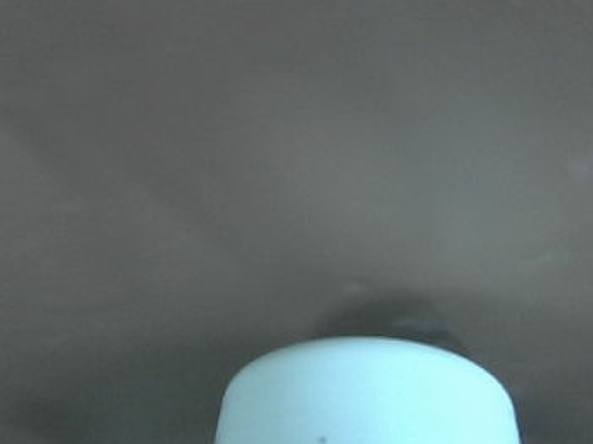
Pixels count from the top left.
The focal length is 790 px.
pixel (x=345, y=174) distance from viewpoint: 11.8 cm
pixel (x=325, y=97) distance from viewpoint: 10.4 cm
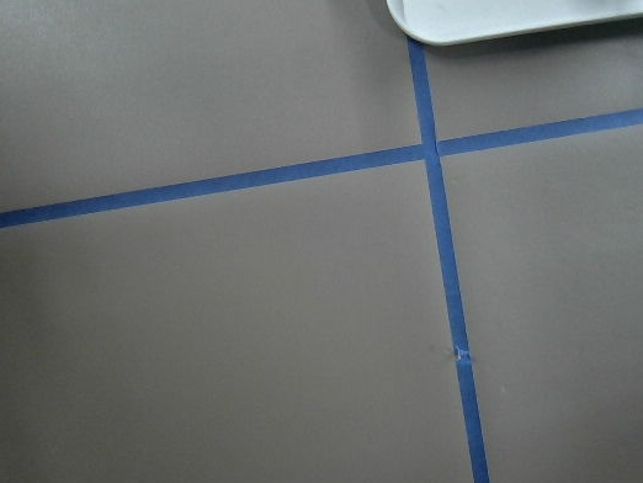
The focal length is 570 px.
pixel (x=377, y=208) distance from viewpoint: 37.2 cm
pixel (x=291, y=422) distance from viewpoint: 37.6 cm
